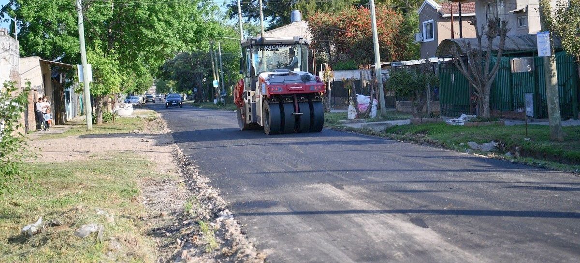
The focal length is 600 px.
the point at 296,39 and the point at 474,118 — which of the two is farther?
the point at 296,39

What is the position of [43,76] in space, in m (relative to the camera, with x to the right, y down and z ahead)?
(-11.72, -2.64, 28.77)

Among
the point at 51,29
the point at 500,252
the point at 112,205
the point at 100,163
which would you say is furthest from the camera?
the point at 51,29

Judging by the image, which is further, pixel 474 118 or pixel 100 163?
pixel 474 118

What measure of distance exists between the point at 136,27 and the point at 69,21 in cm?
322

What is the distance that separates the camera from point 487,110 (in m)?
17.8

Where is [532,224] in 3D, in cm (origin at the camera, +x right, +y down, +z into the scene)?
(262, 101, 653)

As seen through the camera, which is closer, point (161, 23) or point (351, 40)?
point (161, 23)

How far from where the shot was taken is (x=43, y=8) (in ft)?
84.5

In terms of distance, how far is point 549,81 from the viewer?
13.1m

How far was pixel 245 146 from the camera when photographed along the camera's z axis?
52.1 ft

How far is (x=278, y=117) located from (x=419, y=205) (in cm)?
1118

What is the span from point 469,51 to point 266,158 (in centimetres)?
836

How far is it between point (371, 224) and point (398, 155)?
239 inches

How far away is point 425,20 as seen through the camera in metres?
45.3

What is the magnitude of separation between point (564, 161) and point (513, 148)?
187cm

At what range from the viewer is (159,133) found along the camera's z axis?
23797 millimetres

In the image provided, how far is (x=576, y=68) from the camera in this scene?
685 inches

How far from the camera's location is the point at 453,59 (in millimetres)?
20234

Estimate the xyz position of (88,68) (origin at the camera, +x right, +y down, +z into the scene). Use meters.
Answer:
(-8.34, -2.62, 25.06)

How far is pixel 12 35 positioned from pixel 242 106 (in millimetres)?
16248

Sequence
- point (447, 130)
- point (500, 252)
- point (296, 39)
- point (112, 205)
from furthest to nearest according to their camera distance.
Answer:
point (296, 39)
point (447, 130)
point (112, 205)
point (500, 252)

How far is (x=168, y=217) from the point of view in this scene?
827cm
